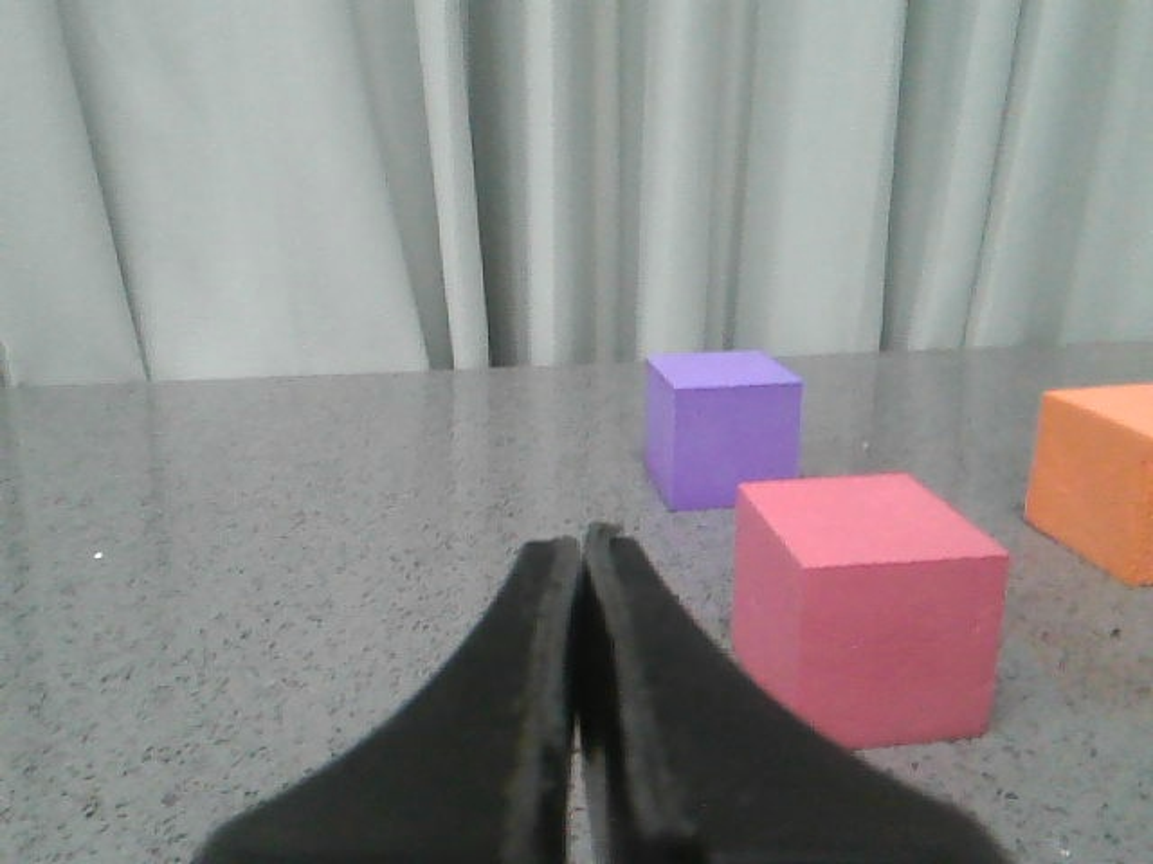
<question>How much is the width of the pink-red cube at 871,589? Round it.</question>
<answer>0.08 m</answer>
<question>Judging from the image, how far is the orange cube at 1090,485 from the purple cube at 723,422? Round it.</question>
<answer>0.15 m</answer>
